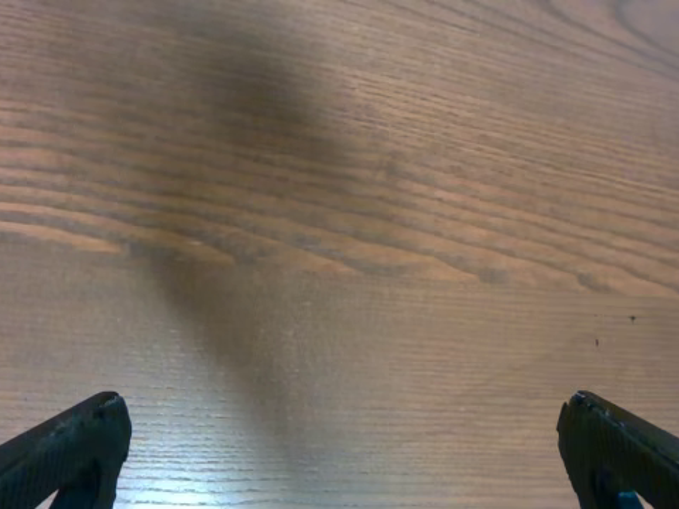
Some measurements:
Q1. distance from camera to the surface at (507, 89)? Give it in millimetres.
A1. about 347 mm

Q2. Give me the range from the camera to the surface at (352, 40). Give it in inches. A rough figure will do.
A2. about 13 in

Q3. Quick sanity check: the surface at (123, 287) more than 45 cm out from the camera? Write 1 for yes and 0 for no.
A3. 0

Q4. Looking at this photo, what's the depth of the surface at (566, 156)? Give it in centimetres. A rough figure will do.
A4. about 35 cm

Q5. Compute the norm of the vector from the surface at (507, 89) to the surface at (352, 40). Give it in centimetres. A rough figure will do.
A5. about 12 cm

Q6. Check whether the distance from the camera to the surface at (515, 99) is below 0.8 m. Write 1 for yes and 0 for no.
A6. 1

